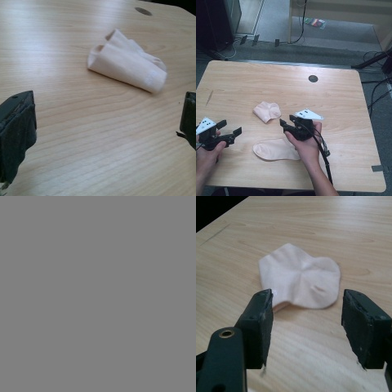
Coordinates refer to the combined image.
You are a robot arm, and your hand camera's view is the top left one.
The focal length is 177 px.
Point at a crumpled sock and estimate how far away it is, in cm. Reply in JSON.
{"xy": [126, 61], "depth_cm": 19.9}
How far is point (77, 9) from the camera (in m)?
0.348
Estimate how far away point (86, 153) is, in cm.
13.4
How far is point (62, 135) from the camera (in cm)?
13.9
